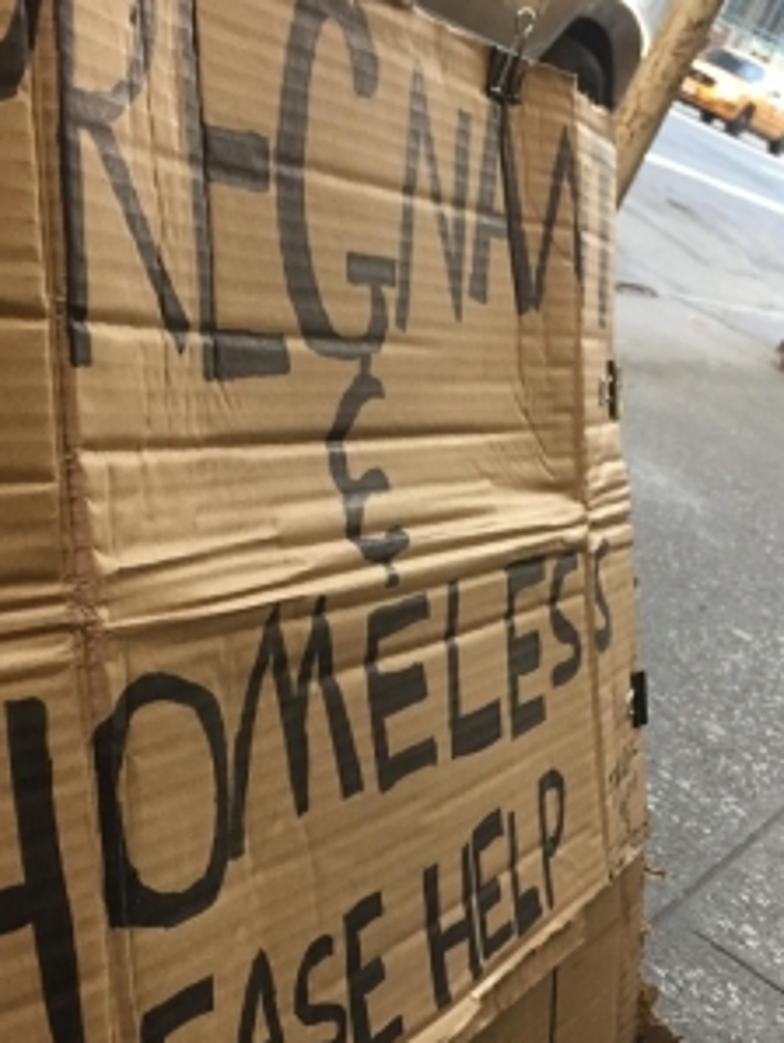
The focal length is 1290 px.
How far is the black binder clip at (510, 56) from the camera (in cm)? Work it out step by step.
Edge pixels: (522, 8), (505, 105)
Physical span ≈ 9.6 cm
Span in pixels = sqrt((522 - 505)^2 + (105 - 8)^2) = 98 px
Distance = focal length * physical span / span in pixels = 1290 * 9.6 / 98 = 126.4 cm
